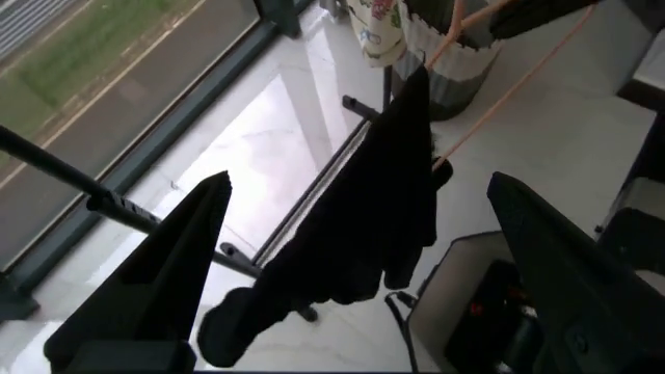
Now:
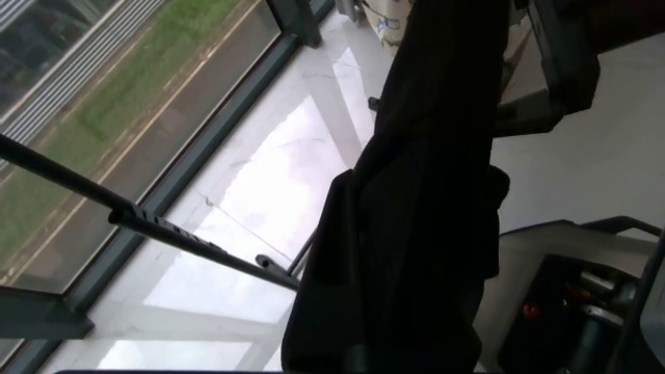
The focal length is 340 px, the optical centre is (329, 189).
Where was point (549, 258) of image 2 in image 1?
[496, 263]
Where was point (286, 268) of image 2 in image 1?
[250, 257]
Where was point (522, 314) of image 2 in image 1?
[468, 311]
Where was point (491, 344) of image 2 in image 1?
[441, 337]
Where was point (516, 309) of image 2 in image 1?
[464, 307]
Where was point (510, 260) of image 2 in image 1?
[462, 262]
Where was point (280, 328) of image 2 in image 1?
hidden
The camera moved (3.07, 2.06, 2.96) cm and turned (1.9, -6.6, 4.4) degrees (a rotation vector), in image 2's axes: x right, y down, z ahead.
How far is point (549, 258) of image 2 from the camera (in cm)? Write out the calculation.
Match in image 1: (496, 263)
Lens distortion: small
Without the rotation = (496, 263) rotated by (-1.9, 6.6, -4.4) degrees = (555, 265)
Shift in y = 265 - 258 = 7 px, too small to triangulate
Depth ~ 73.6 cm
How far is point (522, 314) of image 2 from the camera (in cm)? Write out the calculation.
Match in image 1: (468, 311)
Lens distortion: small
Without the rotation = (468, 311) rotated by (-1.9, 6.6, -4.4) degrees = (529, 318)
Shift in x = 529 - 522 = 7 px, too small to triangulate
Depth ~ 71.2 cm
